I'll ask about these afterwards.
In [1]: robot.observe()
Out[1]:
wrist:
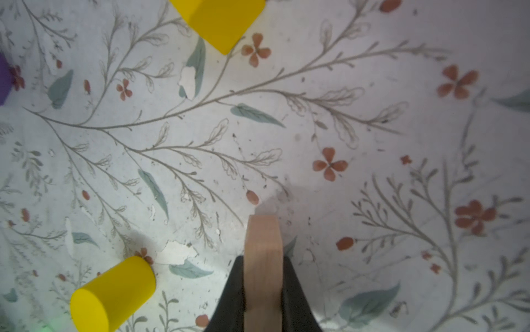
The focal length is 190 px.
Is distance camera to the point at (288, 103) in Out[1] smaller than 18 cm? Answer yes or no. Yes.
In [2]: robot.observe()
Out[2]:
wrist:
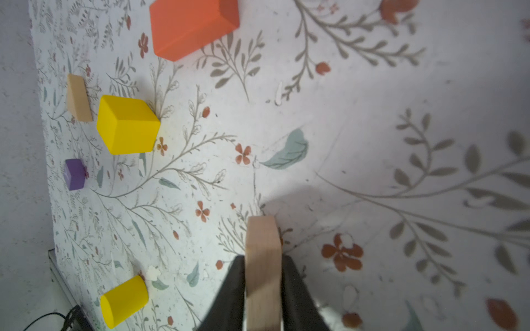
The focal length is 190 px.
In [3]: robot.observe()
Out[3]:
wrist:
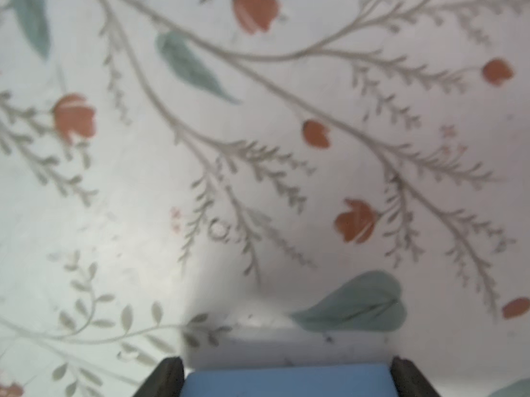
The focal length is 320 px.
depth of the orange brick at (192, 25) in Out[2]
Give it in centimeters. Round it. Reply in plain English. From where the picture was taken, the orange brick at (192, 25) in Out[2] is about 10 cm away.
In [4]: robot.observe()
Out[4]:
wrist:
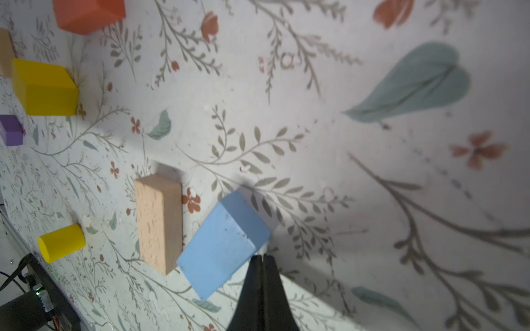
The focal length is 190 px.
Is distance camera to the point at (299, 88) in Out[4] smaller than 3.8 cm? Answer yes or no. No.
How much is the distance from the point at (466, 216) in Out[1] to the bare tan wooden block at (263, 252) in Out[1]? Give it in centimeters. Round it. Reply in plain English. As the crow flies, the point at (466, 216) in Out[1] to the bare tan wooden block at (263, 252) in Out[1] is 8 cm.
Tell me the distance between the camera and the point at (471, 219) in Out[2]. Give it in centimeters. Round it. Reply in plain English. The point at (471, 219) in Out[2] lies at roughly 6 cm from the camera.
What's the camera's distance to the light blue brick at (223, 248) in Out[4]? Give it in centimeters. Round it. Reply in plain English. Seen from the camera, the light blue brick at (223, 248) in Out[4] lies at a depth of 9 cm.
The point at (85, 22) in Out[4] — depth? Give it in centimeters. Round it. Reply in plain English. In camera coordinates, the point at (85, 22) in Out[4] has a depth of 12 cm.
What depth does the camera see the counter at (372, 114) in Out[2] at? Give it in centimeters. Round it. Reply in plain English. The depth at the counter at (372, 114) in Out[2] is 7 cm.
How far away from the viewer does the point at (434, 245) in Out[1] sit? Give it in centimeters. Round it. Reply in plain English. The point at (434, 245) in Out[1] appears at a camera distance of 8 cm.
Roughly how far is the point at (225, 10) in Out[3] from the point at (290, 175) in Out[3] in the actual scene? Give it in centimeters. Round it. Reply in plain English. The point at (225, 10) in Out[3] and the point at (290, 175) in Out[3] sit about 4 cm from each other.
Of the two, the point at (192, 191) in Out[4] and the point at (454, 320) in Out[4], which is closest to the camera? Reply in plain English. The nearer to the camera, of the point at (192, 191) in Out[4] and the point at (454, 320) in Out[4], is the point at (454, 320) in Out[4].
